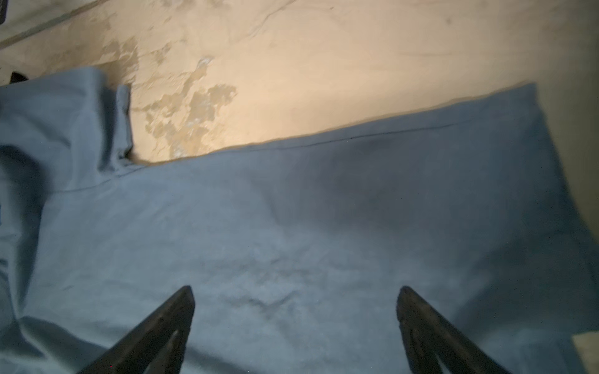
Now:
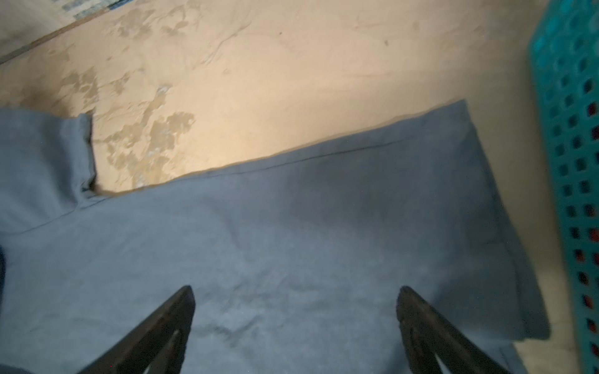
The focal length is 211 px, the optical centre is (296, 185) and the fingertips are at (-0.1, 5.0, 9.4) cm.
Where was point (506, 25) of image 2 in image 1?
[587, 6]
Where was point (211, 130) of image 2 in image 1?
[253, 103]
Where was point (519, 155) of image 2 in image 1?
[594, 144]
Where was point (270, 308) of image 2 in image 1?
[308, 284]
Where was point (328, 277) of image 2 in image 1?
[371, 258]
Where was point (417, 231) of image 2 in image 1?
[470, 218]
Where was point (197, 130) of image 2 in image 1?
[239, 102]
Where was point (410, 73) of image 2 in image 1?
[474, 53]
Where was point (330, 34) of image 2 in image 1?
[386, 10]
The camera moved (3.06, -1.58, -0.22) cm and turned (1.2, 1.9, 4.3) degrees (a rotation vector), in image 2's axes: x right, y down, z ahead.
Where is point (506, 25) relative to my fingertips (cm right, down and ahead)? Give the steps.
In image 1: (587, 6)
Lens distortion: small, but non-square pixels can throw off triangulation
Depth ≈ 15.2 cm
Right of the camera ≈ 15.2 cm
Down from the camera ≈ -10.8 cm
From the fingertips = (right, down, depth) - fingertips = (15.2, -10.8, 15.2) - (-0.1, 5.0, 9.4) = (15.3, -15.8, 5.8) cm
Between the fingers? no
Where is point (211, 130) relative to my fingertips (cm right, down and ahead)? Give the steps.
In image 1: (253, 103)
Lens distortion: small
With the camera's turn undone = (253, 103) rotated by (-1.2, -1.9, -4.3) degrees = (240, 111)
Shift in x = 240 - 211 = 29 px
Pixels from centre = 240 - 296 = -56 px
Depth = (focal length · move right - pixels from centre · move ahead) / shift = (211 · 3.06 - (-56) · (-0.22)) / 29 = (645.66 - 12.32) / 29 = 633.34 / 29 = 21.8 cm
Right of the camera ≈ -8.8 cm
Down from the camera ≈ -5.3 cm
From the fingertips = (right, down, depth) - fingertips = (-8.8, -5.3, 21.8) - (-0.1, 5.0, 9.4) = (-8.7, -10.3, 12.4) cm
Between the fingers? no
